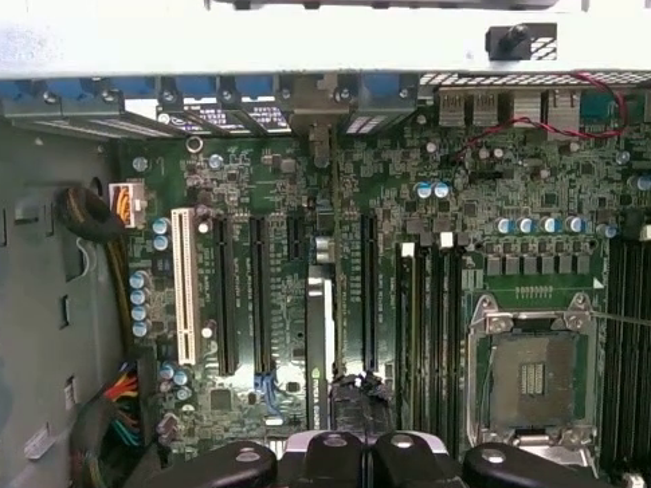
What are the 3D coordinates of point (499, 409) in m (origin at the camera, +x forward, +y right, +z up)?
(0.310, 0.103, -0.098)

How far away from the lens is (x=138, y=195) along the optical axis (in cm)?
28.2

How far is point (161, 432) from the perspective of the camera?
0.994ft

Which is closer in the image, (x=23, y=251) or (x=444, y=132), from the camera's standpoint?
(x=23, y=251)

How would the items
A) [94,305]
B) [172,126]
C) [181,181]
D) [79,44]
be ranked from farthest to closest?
[181,181] → [94,305] → [172,126] → [79,44]

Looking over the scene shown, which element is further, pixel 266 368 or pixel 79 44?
pixel 266 368

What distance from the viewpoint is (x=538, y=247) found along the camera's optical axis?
0.984 feet

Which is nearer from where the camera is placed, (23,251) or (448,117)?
(23,251)

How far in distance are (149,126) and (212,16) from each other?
103 mm

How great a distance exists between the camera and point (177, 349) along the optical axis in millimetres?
291

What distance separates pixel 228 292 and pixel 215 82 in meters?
0.147

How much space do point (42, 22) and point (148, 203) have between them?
162 mm

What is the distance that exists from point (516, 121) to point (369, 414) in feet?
0.524

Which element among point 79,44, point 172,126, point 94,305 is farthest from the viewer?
point 94,305

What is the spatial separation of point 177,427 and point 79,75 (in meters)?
0.228

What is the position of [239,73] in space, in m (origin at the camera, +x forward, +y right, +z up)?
(0.144, -0.023, 0.047)

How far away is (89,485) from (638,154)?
1.089ft

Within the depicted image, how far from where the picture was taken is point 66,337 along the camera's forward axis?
0.800 feet

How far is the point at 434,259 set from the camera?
297 millimetres

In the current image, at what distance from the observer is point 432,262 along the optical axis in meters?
0.297

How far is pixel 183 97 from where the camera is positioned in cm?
18.2

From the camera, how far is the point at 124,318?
301 mm

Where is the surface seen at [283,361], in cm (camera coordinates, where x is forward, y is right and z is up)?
(30.7, -2.4, -6.8)
